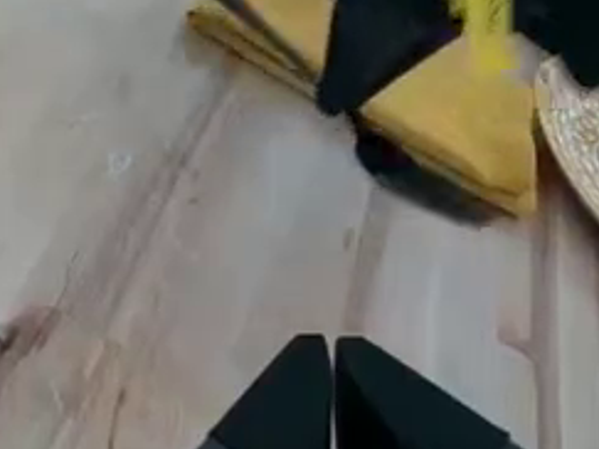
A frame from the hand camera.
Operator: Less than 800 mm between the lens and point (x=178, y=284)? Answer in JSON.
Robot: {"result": true}
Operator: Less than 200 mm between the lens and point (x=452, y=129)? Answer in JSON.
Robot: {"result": false}
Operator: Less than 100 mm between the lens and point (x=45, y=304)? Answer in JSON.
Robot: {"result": false}
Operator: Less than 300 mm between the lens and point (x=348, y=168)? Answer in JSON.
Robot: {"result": false}
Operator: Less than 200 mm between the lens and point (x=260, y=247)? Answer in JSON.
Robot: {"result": false}
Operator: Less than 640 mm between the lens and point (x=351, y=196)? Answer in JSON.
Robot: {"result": true}
